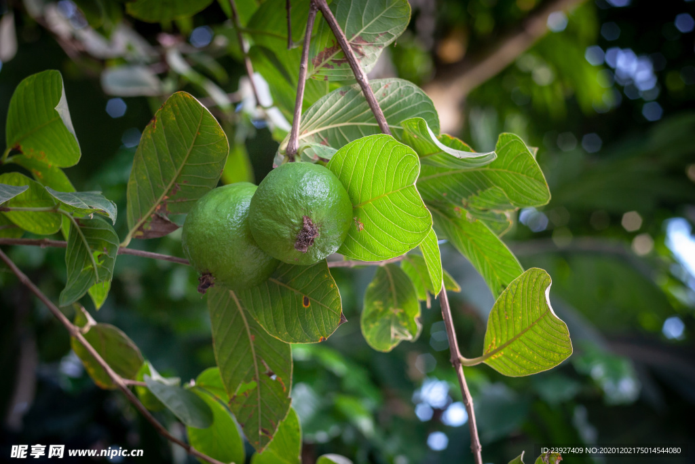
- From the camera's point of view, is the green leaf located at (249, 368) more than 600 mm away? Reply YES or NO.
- NO
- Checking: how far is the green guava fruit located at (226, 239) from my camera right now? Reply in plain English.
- The distance from the camera to the green guava fruit located at (226, 239) is 27.1 cm.
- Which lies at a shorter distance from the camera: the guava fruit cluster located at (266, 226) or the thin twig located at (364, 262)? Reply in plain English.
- Between the guava fruit cluster located at (266, 226) and the thin twig located at (364, 262), the one that comes first in depth is the guava fruit cluster.
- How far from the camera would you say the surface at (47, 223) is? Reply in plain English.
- Relative to the camera, the surface at (47, 223) sits at a depth of 35.3 cm.
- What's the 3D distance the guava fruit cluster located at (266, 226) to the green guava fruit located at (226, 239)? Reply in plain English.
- Taking depth into account, the guava fruit cluster located at (266, 226) and the green guava fruit located at (226, 239) are 3.2 cm apart.
